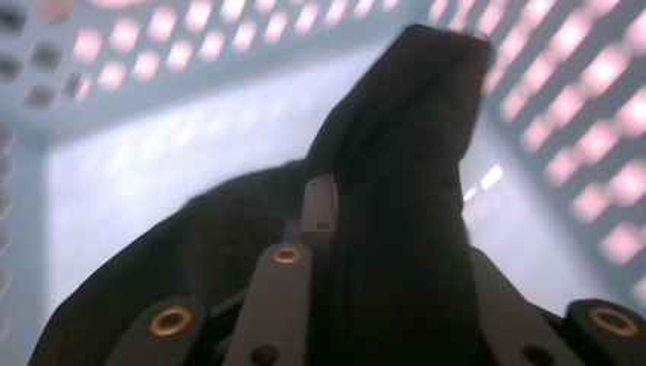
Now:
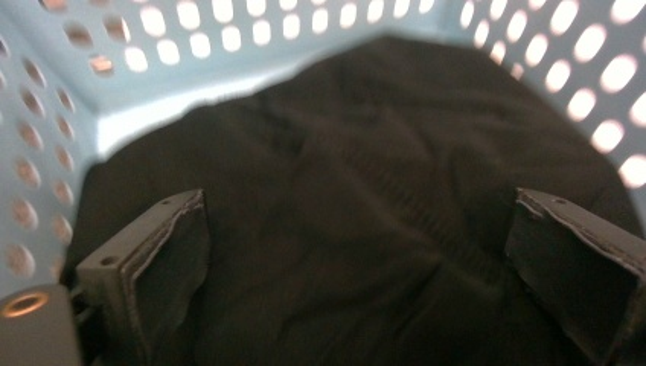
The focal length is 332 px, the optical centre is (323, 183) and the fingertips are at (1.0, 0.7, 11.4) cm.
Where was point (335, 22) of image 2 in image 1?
[319, 21]
